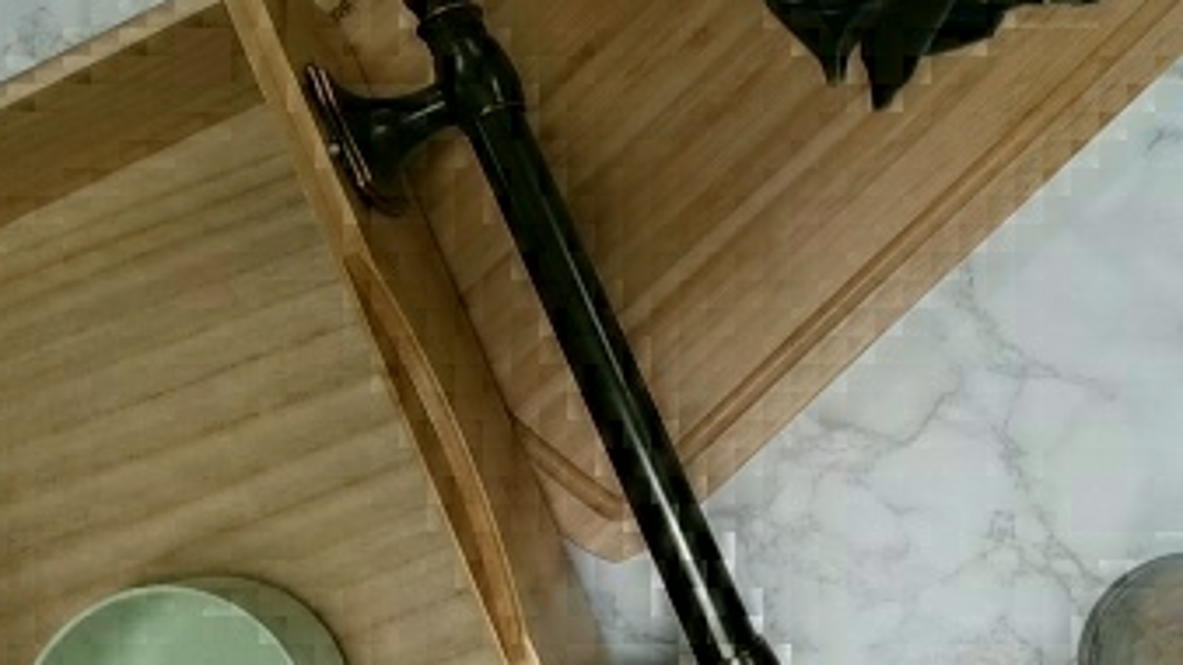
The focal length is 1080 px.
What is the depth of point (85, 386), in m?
0.444
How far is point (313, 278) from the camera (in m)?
0.440
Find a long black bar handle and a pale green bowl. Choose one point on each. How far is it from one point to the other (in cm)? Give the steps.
Long black bar handle: at (579, 316), depth ~ 36.7 cm
Pale green bowl: at (183, 649), depth ~ 42.6 cm
Offset across the image ~ 20.7 cm
Depth offset = 42.6 - 36.7 = 5.9 cm
Total distance = sqrt(offset across the image**2 + depth offset**2) = sqrt(20.7**2 + 5.9**2) = 21.5 cm
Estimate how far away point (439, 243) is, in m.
0.447
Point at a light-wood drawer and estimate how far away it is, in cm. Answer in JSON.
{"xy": [106, 334], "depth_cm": 44.5}
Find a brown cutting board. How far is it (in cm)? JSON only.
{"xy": [736, 176], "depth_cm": 44.4}
